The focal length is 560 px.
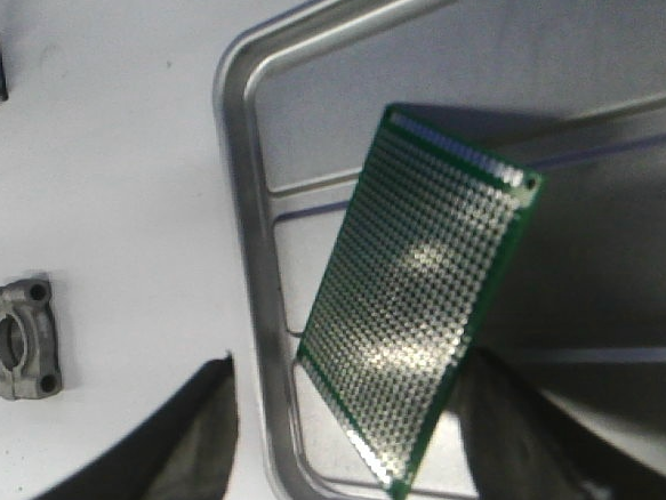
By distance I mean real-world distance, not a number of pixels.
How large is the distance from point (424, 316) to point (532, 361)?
3.3 centimetres

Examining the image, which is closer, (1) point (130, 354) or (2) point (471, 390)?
(2) point (471, 390)

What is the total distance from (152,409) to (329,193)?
0.121 m

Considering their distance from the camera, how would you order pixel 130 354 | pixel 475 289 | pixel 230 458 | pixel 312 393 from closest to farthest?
pixel 230 458 → pixel 475 289 → pixel 312 393 → pixel 130 354

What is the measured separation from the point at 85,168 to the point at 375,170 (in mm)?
151

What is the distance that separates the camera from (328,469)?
0.171 meters

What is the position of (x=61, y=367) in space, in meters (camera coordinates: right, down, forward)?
(-0.123, 0.053, 0.257)

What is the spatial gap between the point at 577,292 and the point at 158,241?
5.84 inches

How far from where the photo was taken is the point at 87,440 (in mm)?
250

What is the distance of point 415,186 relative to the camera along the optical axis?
0.406 feet

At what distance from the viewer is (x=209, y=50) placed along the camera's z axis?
0.618 ft

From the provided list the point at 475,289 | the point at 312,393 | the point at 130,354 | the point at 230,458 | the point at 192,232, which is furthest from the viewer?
the point at 130,354

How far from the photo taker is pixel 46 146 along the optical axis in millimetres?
250

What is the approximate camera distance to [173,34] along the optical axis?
197 millimetres

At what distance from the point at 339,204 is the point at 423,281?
0.048 meters

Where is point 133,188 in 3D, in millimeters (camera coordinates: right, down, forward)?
(-77, -24, 218)

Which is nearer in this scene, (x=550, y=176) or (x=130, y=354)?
(x=550, y=176)

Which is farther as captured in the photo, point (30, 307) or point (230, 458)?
point (30, 307)

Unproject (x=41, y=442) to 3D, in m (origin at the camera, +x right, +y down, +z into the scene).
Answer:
(-0.139, 0.092, 0.274)

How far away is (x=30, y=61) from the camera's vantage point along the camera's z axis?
25.1 centimetres

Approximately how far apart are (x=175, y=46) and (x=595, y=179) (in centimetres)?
14.6

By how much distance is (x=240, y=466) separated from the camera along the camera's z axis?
76 millimetres

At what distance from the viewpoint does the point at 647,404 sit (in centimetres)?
12.0
